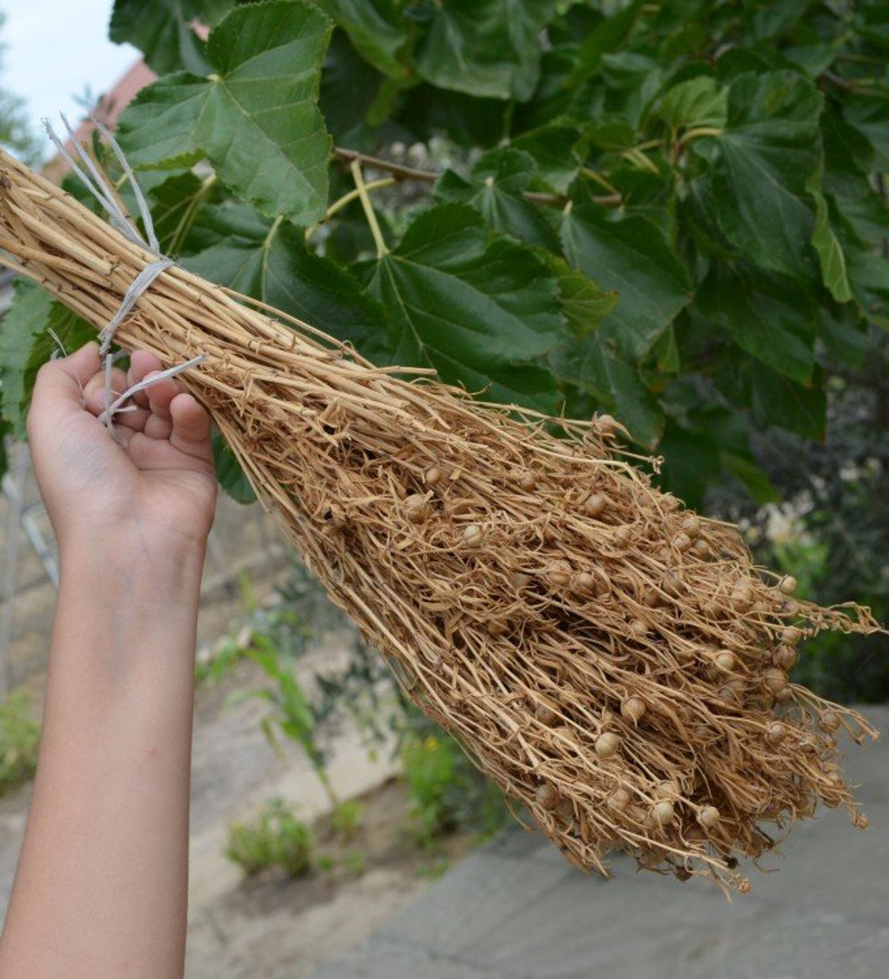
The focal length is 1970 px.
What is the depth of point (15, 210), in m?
0.787
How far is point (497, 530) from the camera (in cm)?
73.8
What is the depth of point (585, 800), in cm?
69.9
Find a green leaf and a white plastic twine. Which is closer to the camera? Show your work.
Green leaf: pixel (766, 169), depth ≈ 95.9 cm
White plastic twine: pixel (137, 239), depth ≈ 80.2 cm
Compare the depths: 80.2 < 95.9
Closer: white plastic twine
